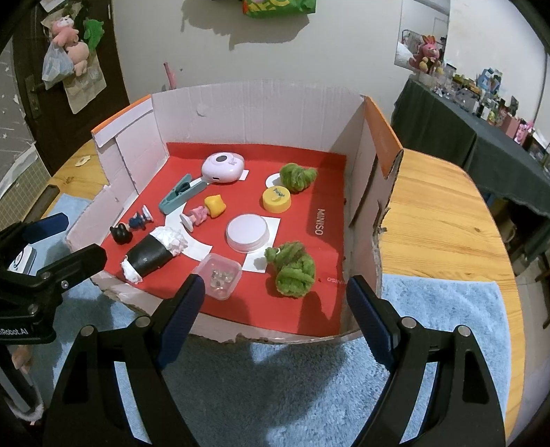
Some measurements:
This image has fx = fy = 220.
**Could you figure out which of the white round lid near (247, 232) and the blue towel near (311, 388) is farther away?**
the white round lid

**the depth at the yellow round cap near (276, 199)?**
~21.8 centimeters

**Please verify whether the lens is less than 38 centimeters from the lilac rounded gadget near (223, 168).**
yes

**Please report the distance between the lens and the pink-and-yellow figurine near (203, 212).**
~20.7 centimeters

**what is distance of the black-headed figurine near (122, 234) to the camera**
~18.2 centimeters

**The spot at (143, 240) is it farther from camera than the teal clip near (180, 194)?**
no

